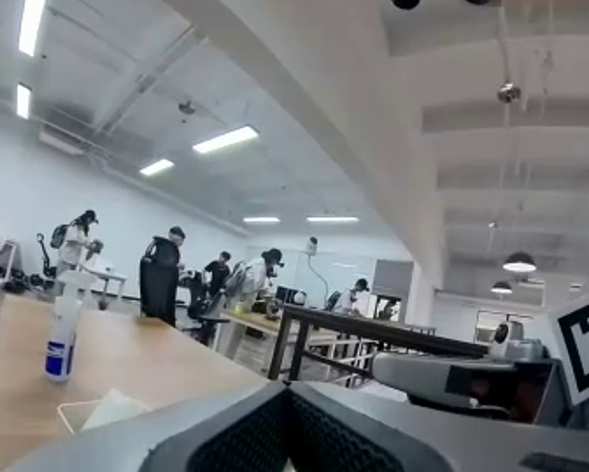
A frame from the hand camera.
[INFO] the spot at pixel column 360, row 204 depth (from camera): 603 centimetres
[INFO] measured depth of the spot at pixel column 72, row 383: 43 centimetres
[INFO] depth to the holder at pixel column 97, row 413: 28 centimetres
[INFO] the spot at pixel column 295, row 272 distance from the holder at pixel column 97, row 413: 601 centimetres
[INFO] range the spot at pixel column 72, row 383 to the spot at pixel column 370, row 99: 251 centimetres
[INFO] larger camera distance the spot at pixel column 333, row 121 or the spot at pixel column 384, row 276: the spot at pixel column 384, row 276
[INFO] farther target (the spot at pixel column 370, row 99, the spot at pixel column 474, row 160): the spot at pixel column 474, row 160
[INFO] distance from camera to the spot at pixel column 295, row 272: 625 centimetres
